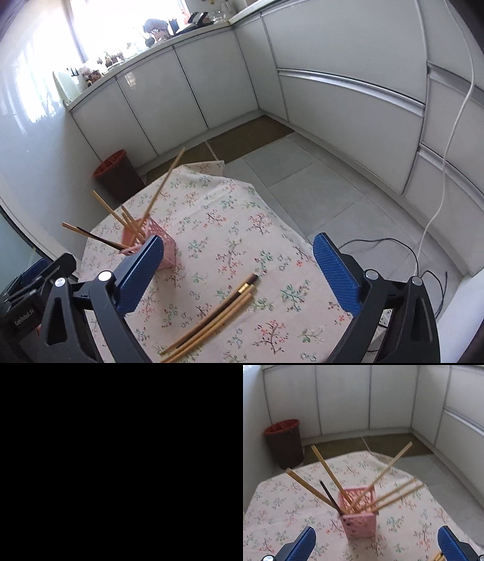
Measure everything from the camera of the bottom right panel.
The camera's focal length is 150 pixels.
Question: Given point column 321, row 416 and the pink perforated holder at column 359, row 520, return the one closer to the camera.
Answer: the pink perforated holder at column 359, row 520

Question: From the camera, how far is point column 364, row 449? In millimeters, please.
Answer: 1172 millimeters

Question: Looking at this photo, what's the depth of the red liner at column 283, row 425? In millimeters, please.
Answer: 994 millimeters

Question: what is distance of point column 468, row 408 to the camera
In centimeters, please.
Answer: 66.3 centimeters

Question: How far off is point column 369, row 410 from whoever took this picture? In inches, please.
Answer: 46.9 inches

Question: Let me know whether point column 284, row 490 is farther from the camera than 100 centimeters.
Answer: no

